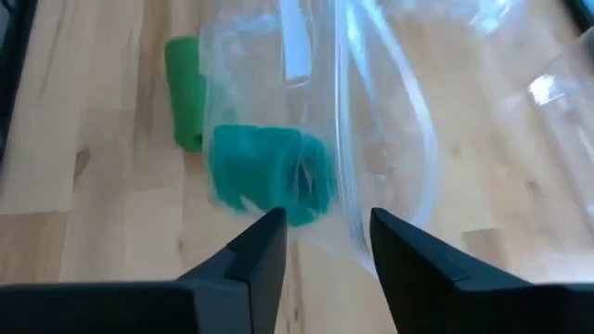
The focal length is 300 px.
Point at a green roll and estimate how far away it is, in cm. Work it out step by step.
Pixel: (187, 80)
Opposite edges: (181, 37), (195, 151)
Size in the image = √((195 - 181)² + (151 - 37)²) = 115 px
Physical size ≈ 10.7 cm
Depth = focal length · physical size / size in the image = 300 · 10.7 / 115 = 27.9 cm
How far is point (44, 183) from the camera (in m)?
0.24
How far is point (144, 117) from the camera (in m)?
0.28
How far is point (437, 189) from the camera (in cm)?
30.9
